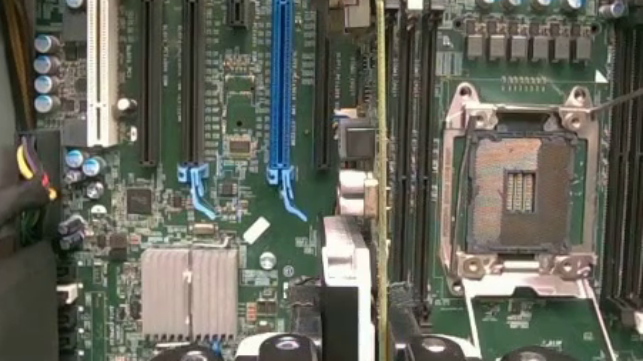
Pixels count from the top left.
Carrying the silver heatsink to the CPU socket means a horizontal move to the right in the frame.
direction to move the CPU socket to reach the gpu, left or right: left
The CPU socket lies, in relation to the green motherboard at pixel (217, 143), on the right side of it in the image.
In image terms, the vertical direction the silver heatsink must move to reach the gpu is up.
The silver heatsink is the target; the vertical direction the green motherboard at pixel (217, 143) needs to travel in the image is down.
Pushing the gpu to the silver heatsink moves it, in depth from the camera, farther
